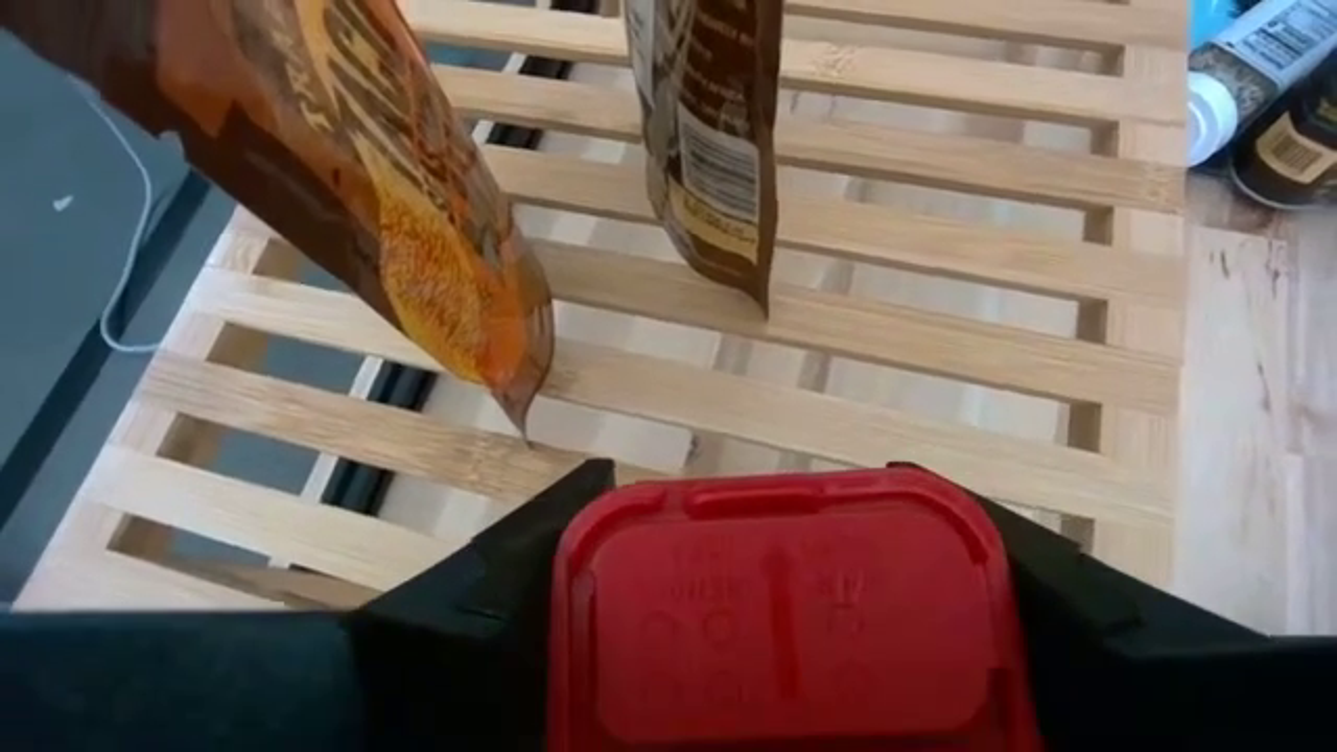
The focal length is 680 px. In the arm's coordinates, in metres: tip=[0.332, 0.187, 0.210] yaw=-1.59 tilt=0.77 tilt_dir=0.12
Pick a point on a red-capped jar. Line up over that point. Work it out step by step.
Red-capped jar: at (784, 608)
Where the gripper would land: (746, 549)
Error right in the picture ≈ 0.006 m
Error up in the picture ≈ -0.020 m
Picture right, in the arm's axes = (cos(yaw), sin(yaw)) = (cos(-1.59), sin(-1.59)) = (-0.019, -1.000)
Picture up, in the arm's axes = (-sin(yaw), cos(yaw)) = (1.000, -0.019)
Move = error right × picture right + error up × picture up = 0.006 × (-0.019, -1.000) + (-0.020) × (1.000, -0.019) = (-0.020, -0.006) m
Target = tip + move = (0.332, 0.187) + (-0.020, -0.006) = (0.312, 0.181) m
Length of the move = √((-0.020)² + (-0.006)²) = 0.021 m
Lined up to begin with (within 0.02 m)? 0.021 ≥ 0.02, so no
